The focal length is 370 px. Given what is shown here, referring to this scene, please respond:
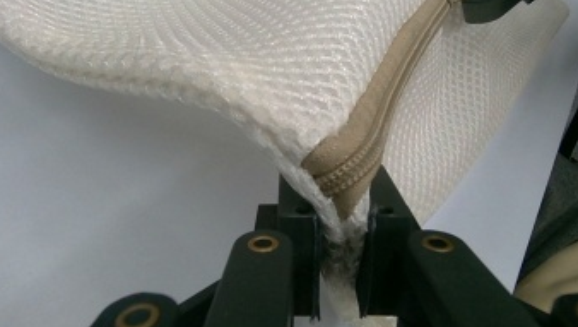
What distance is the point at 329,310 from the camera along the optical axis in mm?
109

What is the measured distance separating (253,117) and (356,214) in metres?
0.03

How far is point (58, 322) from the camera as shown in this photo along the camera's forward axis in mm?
97

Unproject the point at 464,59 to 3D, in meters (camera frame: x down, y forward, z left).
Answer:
(-0.051, 0.180, -0.085)

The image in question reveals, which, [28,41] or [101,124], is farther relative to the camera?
[101,124]

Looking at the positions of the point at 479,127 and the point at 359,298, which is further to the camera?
the point at 479,127

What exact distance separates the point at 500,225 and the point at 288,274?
139 millimetres

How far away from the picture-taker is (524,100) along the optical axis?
213 mm

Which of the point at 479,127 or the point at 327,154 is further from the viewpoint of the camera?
the point at 479,127

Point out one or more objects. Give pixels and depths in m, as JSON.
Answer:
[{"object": "zipper", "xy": [356, 151], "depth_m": 0.081}]

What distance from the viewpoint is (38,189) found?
4.38 inches

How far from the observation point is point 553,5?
26.0cm

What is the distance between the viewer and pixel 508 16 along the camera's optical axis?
0.22 meters

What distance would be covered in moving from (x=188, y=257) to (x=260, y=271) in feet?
0.20

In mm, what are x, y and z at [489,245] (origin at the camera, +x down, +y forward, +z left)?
(35, 156, -85)

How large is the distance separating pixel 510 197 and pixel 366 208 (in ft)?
0.42

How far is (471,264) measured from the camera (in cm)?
6.2

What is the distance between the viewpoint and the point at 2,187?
10.9 cm
